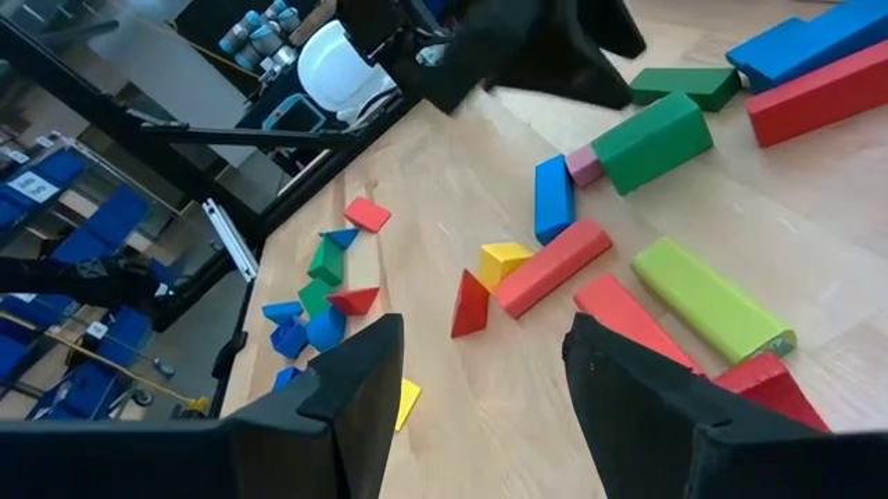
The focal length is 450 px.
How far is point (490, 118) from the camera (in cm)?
49.9
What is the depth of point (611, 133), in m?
0.290
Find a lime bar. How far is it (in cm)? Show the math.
Location: (709, 300)
Edges: (694, 330), (730, 282)
Span in pixels = sqrt((730 - 694)^2 + (330 - 282)^2) = 60 px
True span ≈ 2.6 cm
Distance from the camera = focal length * true span / span in pixels = 450 * 2.6 / 60 = 19.5 cm
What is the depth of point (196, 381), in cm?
270.3
